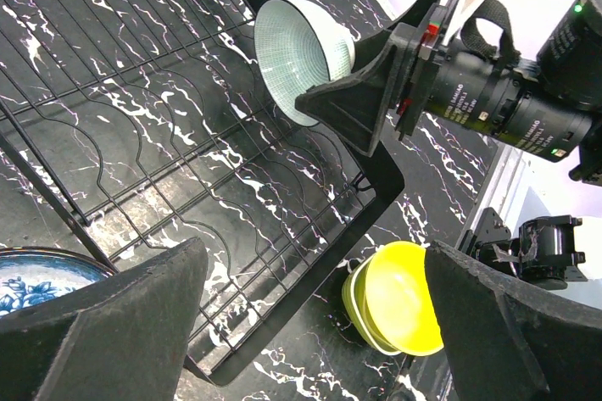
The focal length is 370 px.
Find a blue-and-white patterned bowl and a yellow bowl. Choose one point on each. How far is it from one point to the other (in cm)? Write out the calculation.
Blue-and-white patterned bowl: pixel (19, 277), depth ≈ 20.7 cm
Yellow bowl: pixel (400, 311), depth ≈ 40.4 cm
Gap across the image ≈ 27.2 cm
Depth gap = 40.4 - 20.7 = 19.7 cm
Straight-line distance = √(gap across the image² + depth gap²) = √(27.2² + 19.7²) = 33.6 cm
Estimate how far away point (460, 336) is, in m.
0.111
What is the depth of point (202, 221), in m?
0.349
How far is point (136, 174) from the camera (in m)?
0.326
